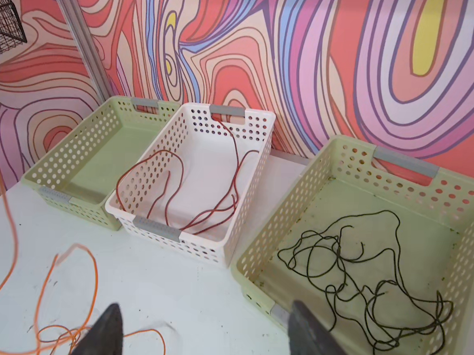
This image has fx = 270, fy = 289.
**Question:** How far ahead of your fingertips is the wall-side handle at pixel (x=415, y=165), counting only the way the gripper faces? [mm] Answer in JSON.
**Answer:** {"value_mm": 282}

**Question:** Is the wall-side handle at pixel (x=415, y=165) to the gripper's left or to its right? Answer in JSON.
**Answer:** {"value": "right"}

